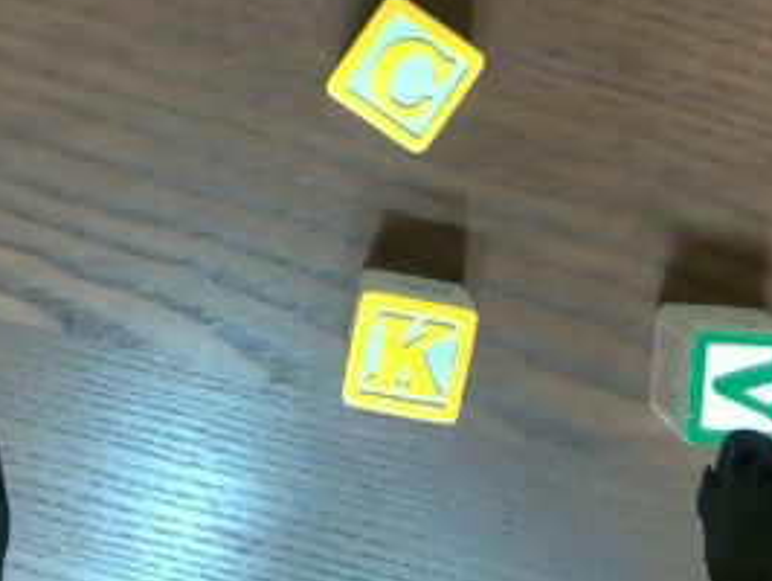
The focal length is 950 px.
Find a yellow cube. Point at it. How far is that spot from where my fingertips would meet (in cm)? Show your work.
Where the fingertips would meet: at (337, 486), depth ≈ 9.5 cm
Yellow cube: at (407, 74), depth ≈ 23.4 cm
Forward = object depth - fingertip depth = 23.4 - 9.5 = 13.9 cm
Right of the fingertips ≈ 1.6 cm
Down from the fingertips ≈ -5.3 cm
Total distance = √(forward² + right² + down²) = √(13.9² + 1.6² + (-5.3)²) = 15.0 cm
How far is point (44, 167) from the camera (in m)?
0.266
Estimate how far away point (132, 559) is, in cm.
27.3
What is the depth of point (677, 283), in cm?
26.7
